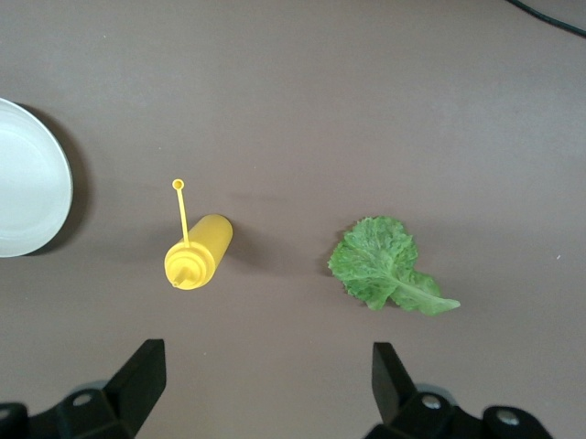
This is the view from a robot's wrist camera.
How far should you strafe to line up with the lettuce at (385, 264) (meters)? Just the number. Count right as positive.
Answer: +0.128
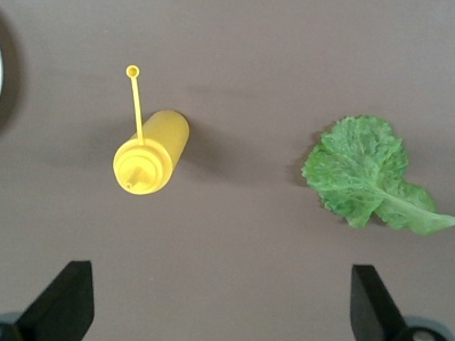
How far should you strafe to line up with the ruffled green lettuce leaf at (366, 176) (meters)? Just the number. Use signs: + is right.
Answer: +0.135
